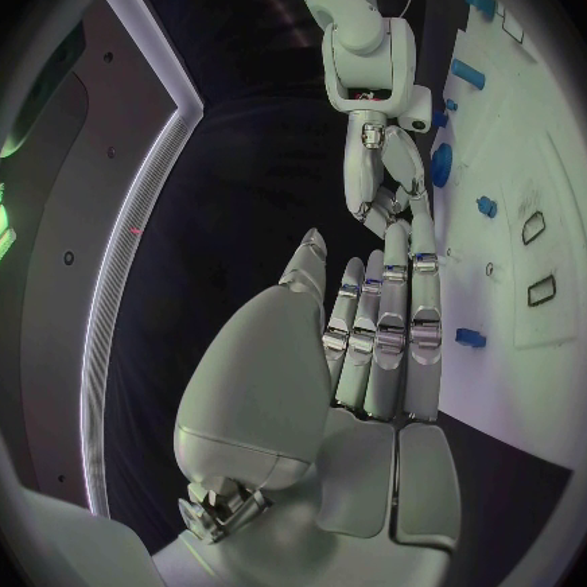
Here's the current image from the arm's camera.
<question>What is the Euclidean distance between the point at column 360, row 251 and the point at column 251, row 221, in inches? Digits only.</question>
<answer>17.8</answer>
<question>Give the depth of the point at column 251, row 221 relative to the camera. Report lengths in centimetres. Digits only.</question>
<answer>74.1</answer>
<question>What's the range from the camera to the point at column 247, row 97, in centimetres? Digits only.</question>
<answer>103.5</answer>
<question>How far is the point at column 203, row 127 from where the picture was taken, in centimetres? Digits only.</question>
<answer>111.3</answer>
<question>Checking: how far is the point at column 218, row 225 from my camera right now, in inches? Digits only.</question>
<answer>31.3</answer>
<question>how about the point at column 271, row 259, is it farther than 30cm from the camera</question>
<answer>yes</answer>
